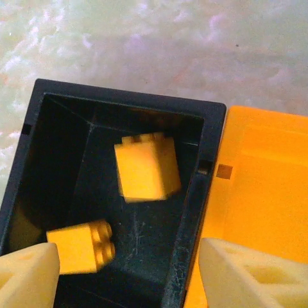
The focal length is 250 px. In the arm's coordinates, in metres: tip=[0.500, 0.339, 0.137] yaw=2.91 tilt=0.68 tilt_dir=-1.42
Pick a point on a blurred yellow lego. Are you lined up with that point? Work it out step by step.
Blurred yellow lego: pixel (147, 168)
Where the gripper would land if lowered straight down: (169, 223)
Error right in the image ≈ -0.007 m
Error up in the image ≈ 0.040 m
Image right, in the arm's axes = (cos(yaw), sin(yaw)) = (cos(2.91), sin(2.91)) = (-0.973, 0.230)
Image up, in the arm's axes = (-sin(yaw), cos(yaw)) = (-0.230, -0.973)
Move = error right · image right + error up · image up = -0.007 · (-0.973, 0.230) + 0.040 · (-0.230, -0.973) = (-0.002, -0.041) m
New position = tip + move = (0.500, 0.339) + (-0.002, -0.041) = (0.498, 0.298) m
Length of the move = √((-0.002)² + (-0.041)²) = 0.041 m
Lined up (within 0.02 m)? 0.041 ≥ 0.02, so no
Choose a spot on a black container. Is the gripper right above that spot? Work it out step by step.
Black container: pixel (20, 186)
Where the gripper would land if lowered straight down: (169, 223)
Error right in the image ≈ -0.083 m
Error up in the image ≈ 0.030 m
Image right, in the arm's axes = (cos(yaw), sin(yaw)) = (cos(2.91), sin(2.91)) = (-0.973, 0.230)
Image up, in the arm's axes = (-sin(yaw), cos(yaw)) = (-0.230, -0.973)
Move = error right · image right + error up · image up = -0.083 · (-0.973, 0.230) + 0.030 · (-0.230, -0.973) = (0.074, -0.048) m
New position = tip + move = (0.500, 0.339) + (0.074, -0.048) = (0.574, 0.291) m
Length of the move = √(0.074² + (-0.048)²) = 0.088 m
Lined up (within 0.02 m)? 0.088 ≥ 0.02, so no
